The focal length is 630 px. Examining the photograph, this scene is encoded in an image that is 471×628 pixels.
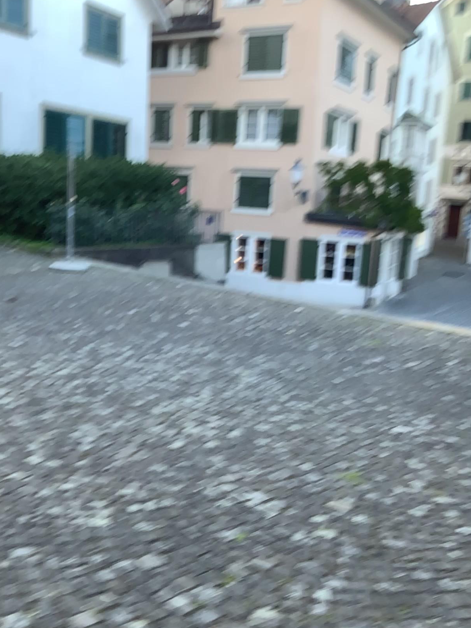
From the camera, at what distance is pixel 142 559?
2.35m

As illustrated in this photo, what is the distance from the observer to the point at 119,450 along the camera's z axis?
338 cm

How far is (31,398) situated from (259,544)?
213 cm

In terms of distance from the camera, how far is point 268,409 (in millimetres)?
4415

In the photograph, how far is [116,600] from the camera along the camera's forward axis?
2.09m

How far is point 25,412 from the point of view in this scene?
3820mm

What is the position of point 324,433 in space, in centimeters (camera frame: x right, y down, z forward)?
(57, 76, 404)

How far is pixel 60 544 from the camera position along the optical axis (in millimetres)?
2388

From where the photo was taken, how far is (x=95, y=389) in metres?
4.43

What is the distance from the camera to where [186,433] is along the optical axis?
3769 millimetres

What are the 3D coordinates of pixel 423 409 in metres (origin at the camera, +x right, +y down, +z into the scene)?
(1.44, 0.74, 4.86)

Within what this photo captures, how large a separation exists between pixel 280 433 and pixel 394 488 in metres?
0.88

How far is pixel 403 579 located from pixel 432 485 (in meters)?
1.06

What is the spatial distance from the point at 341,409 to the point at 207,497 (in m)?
1.91

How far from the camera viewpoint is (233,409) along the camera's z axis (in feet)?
14.2

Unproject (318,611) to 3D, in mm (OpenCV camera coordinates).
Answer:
(279, 1004, 2157)
